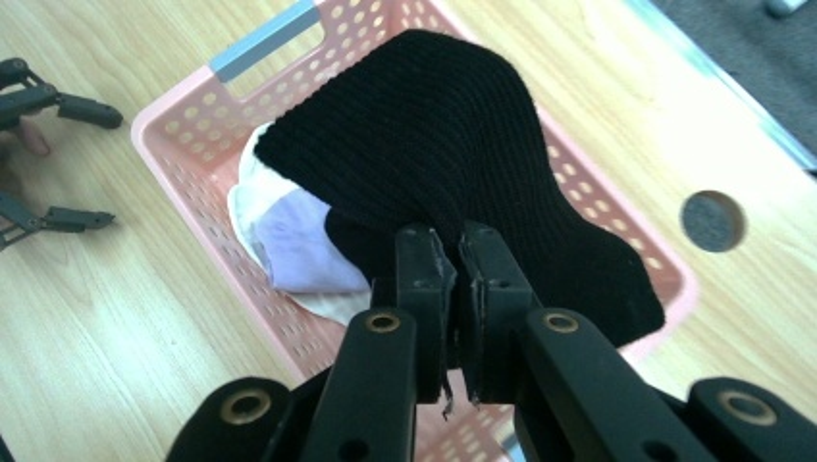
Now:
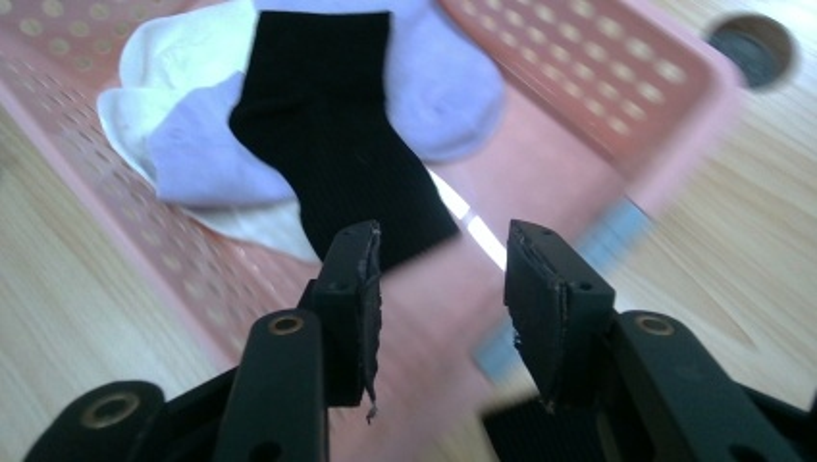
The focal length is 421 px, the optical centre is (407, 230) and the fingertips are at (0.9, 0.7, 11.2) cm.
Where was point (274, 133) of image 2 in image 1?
[357, 241]
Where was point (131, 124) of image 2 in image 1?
[245, 212]
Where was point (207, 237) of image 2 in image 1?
[297, 313]
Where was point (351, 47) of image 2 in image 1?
[409, 189]
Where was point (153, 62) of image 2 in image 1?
[263, 163]
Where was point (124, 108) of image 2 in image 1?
[240, 200]
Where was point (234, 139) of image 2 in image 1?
[326, 239]
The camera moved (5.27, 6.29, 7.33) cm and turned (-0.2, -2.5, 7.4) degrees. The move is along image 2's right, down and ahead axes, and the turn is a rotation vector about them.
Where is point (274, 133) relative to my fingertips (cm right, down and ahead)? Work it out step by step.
In image 1: (357, 241)
Lens distortion: small
Corrected for the turn = (357, 241) rotated by (0.2, 2.5, -7.4) degrees = (377, 245)
Parallax in y = 245 - 133 = 112 px
Pixels from centre = 245 - 230 = 15 px
Depth = (focal length * move down - pixels from centre * move ahead) / parallax = (421 * 6.29 - 15 * 7.33) / 112 = (2648.09 - 109.95) / 112 = 2538.14 / 112 = 22.7 cm
Right of the camera = (x - centre x) * depth / focal length = (274 - 407) * 22.7 / 421 = -7.2 cm
Down from the camera = (y - centre y) * depth / focal length = (133 - 230) * 22.7 / 421 = -5.2 cm
Offset = (right, down, depth) - fingertips = (-7.2, -5.2, 22.7) - (0.9, 0.7, 11.2) = (-8.1, -5.9, 11.5) cm
If I closed now, would that point be between the fingertips? no
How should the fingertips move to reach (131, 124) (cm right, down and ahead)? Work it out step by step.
In image 1: (245, 212)
Lens distortion: small
Corrected for the turn = (245, 212) rotated by (0.2, 2.5, -7.4) degrees = (265, 230)
Parallax in x = 265 - 131 = 134 px
Pixels from centre = 265 - 407 = -142 px
Depth = (focal length * move right - pixels from centre * move ahead) / parallax = (421 * 5.27 - (-142) * 7.33) / 134 = (2218.67 - (-1040.86)) / 134 = 3259.53 / 134 = 24.3 cm
Right of the camera ≈ -16.1 cm
Down from the camera ≈ -6.2 cm
Offset = (right, down, depth) - fingertips = (-16.1, -6.2, 24.3) - (0.9, 0.7, 11.2) = (-17.0, -6.9, 13.1) cm
If I closed now, would that point be between the fingertips? no
